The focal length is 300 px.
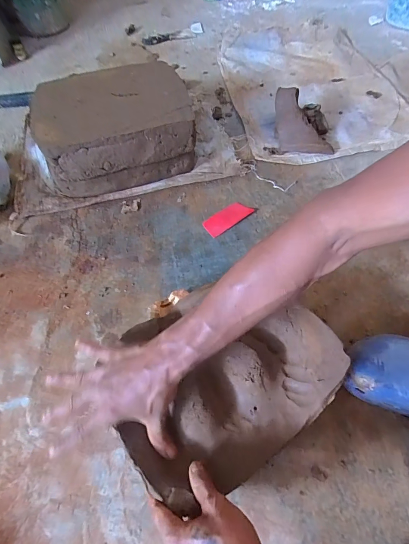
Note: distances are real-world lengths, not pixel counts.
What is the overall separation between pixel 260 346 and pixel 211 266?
192mm

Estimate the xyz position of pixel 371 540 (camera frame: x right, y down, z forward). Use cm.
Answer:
(20.7, 33.3, 36.7)

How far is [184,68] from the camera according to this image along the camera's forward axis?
0.94m

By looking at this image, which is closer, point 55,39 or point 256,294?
point 256,294

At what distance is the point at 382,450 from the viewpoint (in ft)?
1.36

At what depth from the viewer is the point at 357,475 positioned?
40.1 cm

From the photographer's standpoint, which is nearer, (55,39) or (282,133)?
(282,133)

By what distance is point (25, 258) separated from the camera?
1.960ft

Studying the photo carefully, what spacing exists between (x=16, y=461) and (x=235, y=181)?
63.5 cm

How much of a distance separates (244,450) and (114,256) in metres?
0.41

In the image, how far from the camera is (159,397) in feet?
1.14

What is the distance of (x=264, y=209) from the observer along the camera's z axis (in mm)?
642

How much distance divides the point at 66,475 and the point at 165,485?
16.1 centimetres

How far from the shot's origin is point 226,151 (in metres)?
0.72

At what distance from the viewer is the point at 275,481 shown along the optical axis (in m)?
0.40

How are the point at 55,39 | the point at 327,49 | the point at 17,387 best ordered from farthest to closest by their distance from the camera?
the point at 55,39, the point at 327,49, the point at 17,387

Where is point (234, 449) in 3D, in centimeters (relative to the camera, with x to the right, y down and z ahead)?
(3.9, 23.2, 38.7)

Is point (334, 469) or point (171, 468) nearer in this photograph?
point (171, 468)

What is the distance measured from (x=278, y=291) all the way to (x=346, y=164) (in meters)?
0.52

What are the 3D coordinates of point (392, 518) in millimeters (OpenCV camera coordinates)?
(239, 313, 378)

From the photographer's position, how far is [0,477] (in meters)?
0.41

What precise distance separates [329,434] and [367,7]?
1.47 meters

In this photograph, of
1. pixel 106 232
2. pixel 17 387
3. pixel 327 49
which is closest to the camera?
pixel 17 387
